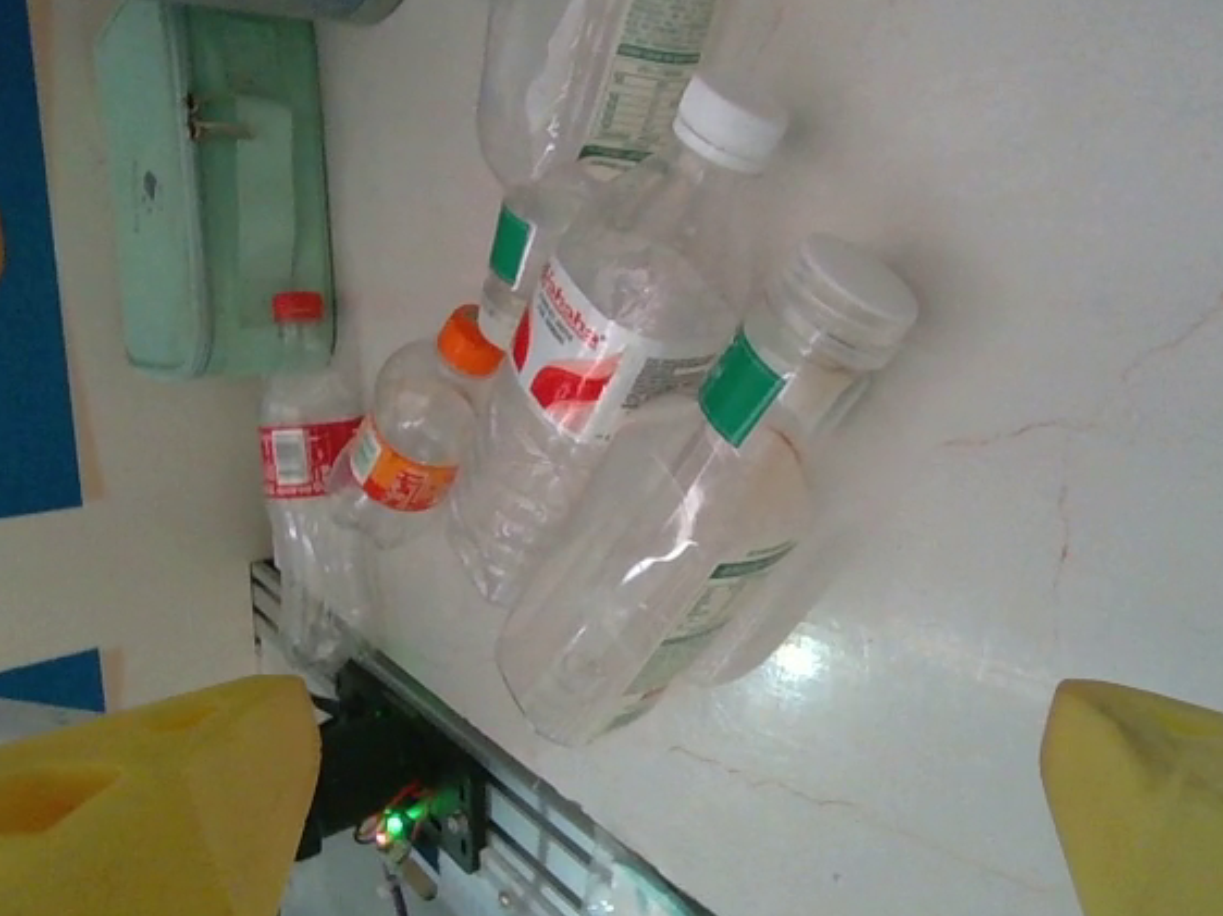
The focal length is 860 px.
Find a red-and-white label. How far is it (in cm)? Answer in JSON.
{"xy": [297, 455], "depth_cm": 52.0}
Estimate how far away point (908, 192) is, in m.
0.252
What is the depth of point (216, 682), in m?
0.780
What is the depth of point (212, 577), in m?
0.765
